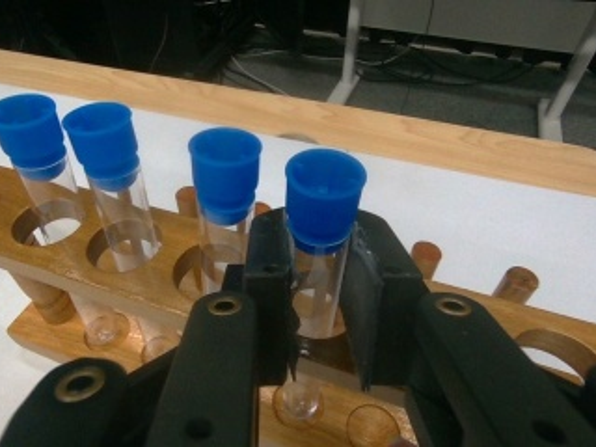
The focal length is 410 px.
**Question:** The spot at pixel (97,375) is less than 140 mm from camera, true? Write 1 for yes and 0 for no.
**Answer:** 1

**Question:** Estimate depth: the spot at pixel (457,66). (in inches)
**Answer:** The camera is 72.5 in from the spot at pixel (457,66).

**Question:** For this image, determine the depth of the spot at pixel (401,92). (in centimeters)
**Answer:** The spot at pixel (401,92) sits about 167.3 cm away.

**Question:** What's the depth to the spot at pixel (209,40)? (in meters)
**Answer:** Somewhere near 1.665 m.

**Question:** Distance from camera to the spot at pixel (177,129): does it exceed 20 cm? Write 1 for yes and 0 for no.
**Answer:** 1

